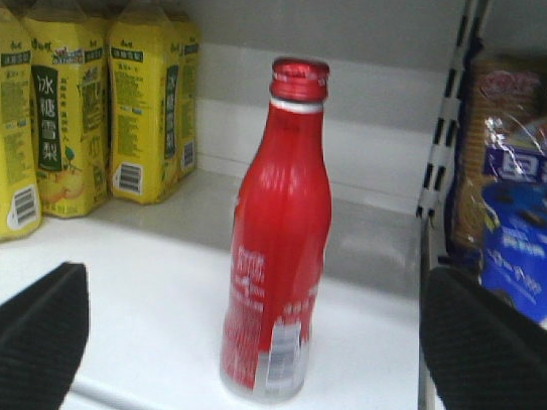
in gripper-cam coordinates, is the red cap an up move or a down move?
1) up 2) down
1
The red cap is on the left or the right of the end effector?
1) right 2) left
1
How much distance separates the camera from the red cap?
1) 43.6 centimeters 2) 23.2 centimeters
2
